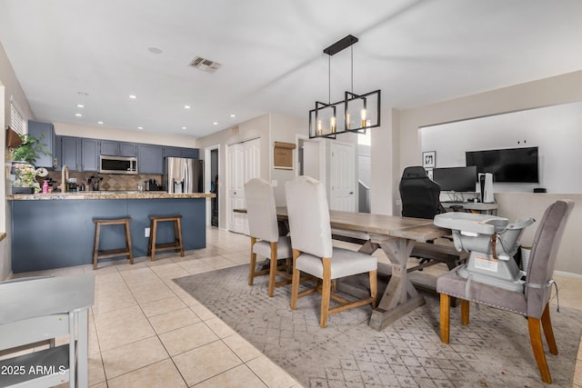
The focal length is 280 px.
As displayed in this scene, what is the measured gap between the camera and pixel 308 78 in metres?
3.52

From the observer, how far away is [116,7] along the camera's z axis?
213 centimetres

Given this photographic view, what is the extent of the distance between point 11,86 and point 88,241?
6.39 feet

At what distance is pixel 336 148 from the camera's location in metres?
6.08

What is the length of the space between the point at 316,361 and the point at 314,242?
2.47 feet

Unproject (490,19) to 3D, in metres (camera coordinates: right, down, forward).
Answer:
(1.61, -1.41, 2.27)

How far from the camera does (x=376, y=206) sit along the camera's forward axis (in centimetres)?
488

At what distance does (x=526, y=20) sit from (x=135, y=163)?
7.19m

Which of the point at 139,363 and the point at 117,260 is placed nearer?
the point at 139,363

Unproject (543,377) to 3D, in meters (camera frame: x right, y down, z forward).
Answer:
(1.29, 0.94, 1.44)

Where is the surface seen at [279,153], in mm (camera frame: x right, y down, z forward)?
(-208, -750, 5148)

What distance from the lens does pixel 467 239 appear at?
170 centimetres

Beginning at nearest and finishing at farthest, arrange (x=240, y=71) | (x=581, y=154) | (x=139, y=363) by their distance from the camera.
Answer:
(x=139, y=363) → (x=240, y=71) → (x=581, y=154)

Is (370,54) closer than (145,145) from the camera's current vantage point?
Yes

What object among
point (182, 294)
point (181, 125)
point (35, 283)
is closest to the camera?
point (35, 283)

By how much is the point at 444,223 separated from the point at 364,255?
2.21 ft

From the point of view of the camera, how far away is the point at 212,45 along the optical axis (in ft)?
8.91

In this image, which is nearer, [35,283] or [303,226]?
[35,283]

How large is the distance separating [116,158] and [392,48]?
623 cm

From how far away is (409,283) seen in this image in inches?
90.1

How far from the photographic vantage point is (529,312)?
1.47m

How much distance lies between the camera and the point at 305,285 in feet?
9.46

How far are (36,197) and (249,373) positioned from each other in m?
3.26
